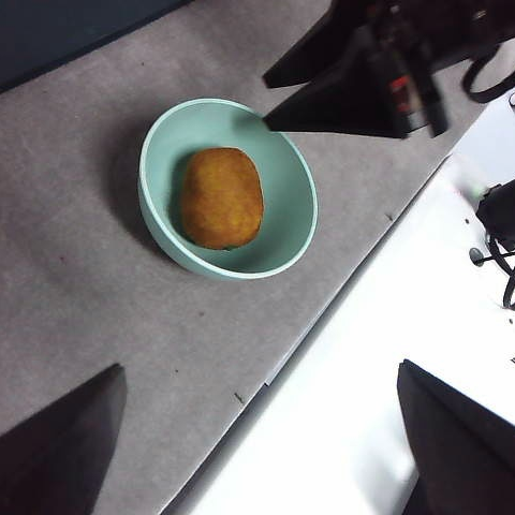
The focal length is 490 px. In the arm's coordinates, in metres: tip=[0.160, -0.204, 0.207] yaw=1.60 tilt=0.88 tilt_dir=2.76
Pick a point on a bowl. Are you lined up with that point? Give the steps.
Bowl: at (199, 123)
Going straight down, the gripper lands at: (123, 434)
Error right in the image: about 0.020 m
Error up in the image: about 0.195 m
Image right, in the arm's axes = (cos(yaw), sin(yaw)) = (cos(1.60), sin(1.60)) = (-0.029, 1.000)
Image up, in the arm's axes = (-sin(yaw), cos(yaw)) = (-1.000, -0.029)
Move = error right * image right + error up * image up = 0.020 * (-0.029, 1.000) + 0.195 * (-1.000, -0.029) = (-0.196, 0.014) m
Goal = tip + move = (0.160, -0.204) + (-0.196, 0.014) = (-0.036, -0.190) m
Length of the move = sqrt((-0.196)^2 + 0.014^2) = 0.196 m
Lined up (within 0.02 m)? 0.196 >= 0.02, so no
